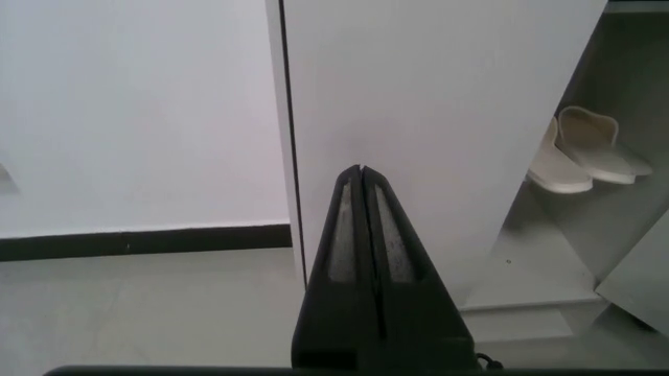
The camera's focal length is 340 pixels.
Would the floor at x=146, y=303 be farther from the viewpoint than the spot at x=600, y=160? yep
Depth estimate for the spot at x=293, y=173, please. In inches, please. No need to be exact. about 12 in
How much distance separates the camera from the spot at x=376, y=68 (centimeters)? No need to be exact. about 24 cm
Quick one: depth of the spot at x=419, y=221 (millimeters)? about 356 mm
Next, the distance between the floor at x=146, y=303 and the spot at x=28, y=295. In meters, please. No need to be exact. about 0.24 m
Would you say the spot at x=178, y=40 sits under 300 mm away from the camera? nope
